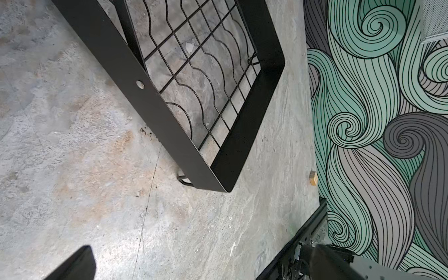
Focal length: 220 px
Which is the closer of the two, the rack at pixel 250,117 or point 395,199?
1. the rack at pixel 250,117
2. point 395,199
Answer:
1
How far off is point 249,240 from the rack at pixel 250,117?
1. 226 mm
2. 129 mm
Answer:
1
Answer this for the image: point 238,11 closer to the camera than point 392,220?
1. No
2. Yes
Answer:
2
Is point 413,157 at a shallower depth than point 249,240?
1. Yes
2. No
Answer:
2
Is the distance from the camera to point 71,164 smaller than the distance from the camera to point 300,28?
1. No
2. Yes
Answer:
2
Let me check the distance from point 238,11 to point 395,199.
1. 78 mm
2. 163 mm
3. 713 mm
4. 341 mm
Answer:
3
